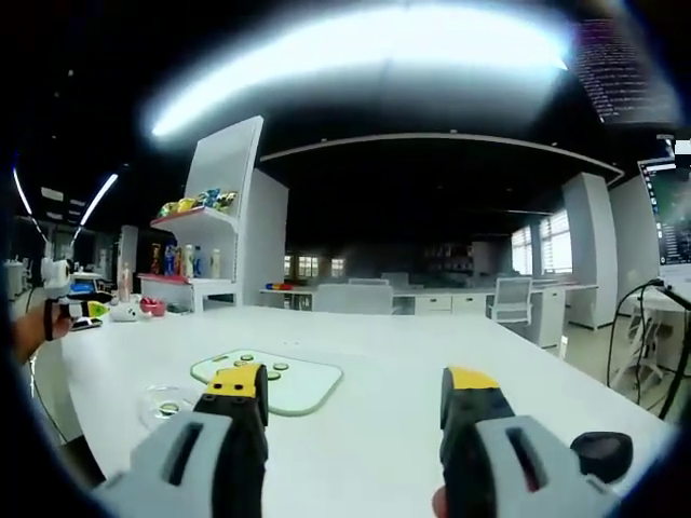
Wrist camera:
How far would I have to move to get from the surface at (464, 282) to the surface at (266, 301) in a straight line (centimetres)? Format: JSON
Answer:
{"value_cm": 344.4}
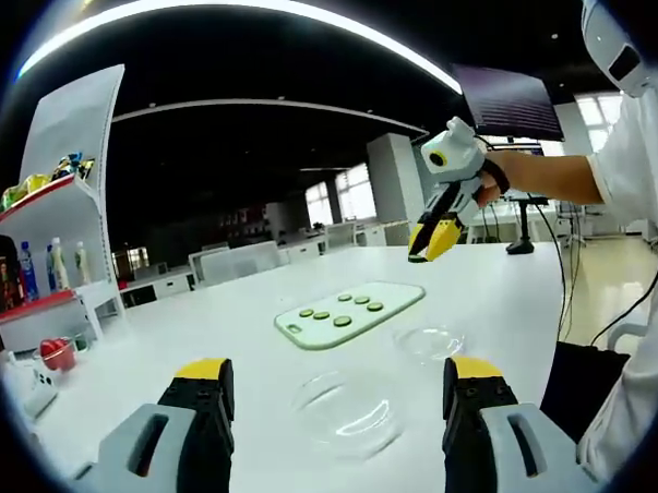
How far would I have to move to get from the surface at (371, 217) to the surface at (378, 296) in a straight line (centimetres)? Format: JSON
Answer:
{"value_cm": 496.3}
